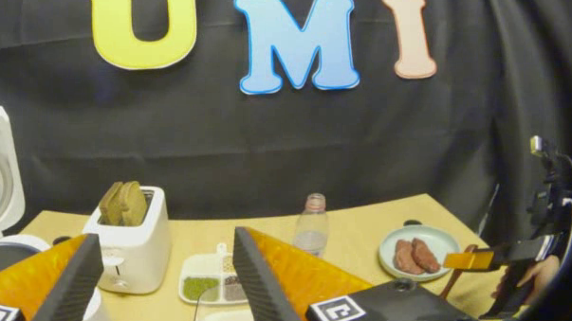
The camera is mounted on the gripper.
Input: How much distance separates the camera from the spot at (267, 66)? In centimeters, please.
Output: 83.7
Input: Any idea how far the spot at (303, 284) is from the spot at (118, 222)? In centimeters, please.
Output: 53.6
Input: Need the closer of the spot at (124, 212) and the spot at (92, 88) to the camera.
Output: spot at (124, 212)
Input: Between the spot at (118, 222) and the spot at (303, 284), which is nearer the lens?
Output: spot at (303, 284)
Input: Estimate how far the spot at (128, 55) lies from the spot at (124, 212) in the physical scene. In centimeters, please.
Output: 52.8
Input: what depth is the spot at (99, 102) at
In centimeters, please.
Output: 74.6
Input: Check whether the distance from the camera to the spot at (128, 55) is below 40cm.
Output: No.
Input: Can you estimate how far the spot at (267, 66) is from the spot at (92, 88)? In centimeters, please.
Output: 53.0
